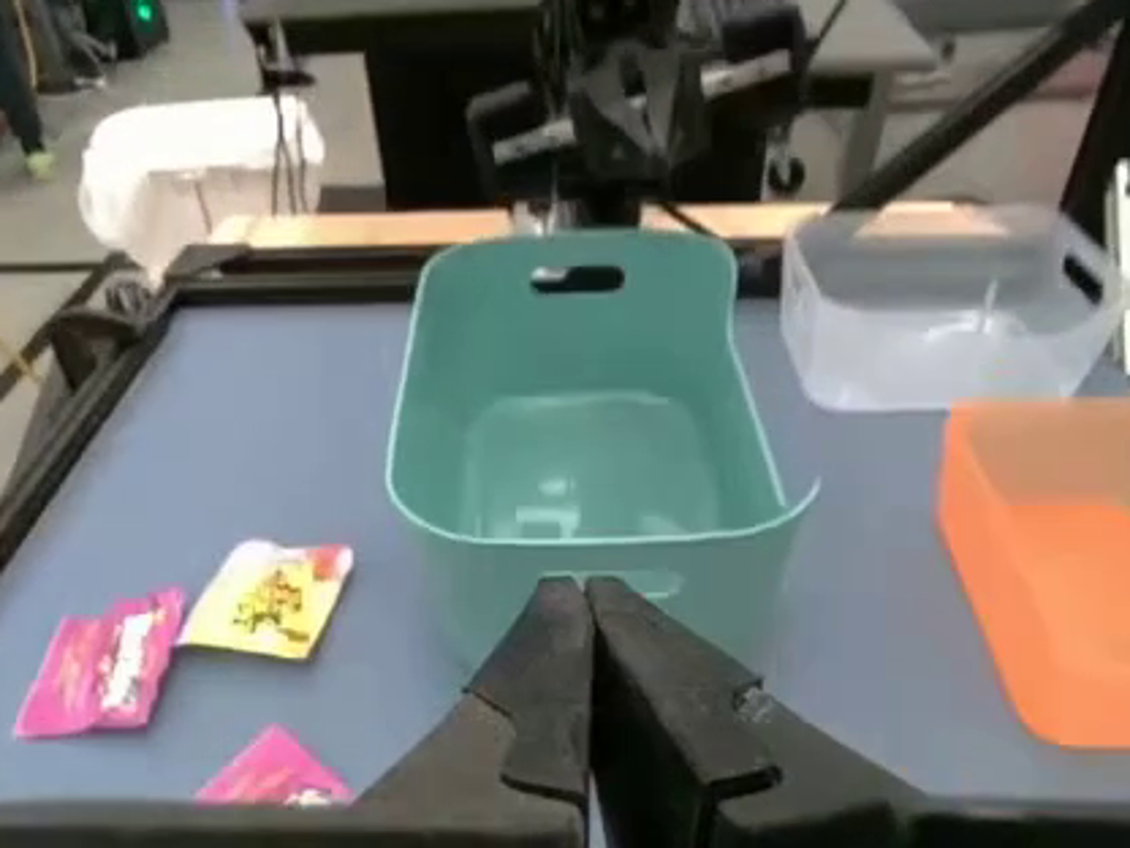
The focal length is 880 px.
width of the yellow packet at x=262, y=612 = 75 millimetres
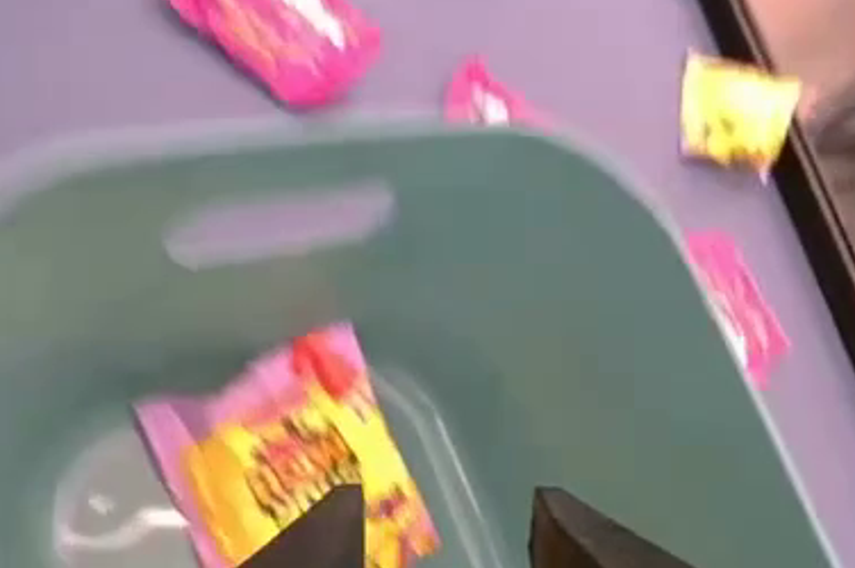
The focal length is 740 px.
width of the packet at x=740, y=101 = 59 millimetres
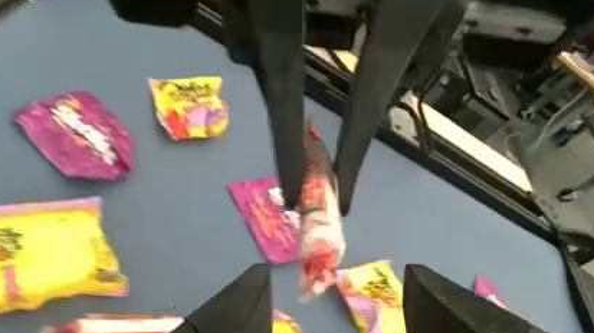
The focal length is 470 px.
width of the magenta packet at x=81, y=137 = 79 millimetres
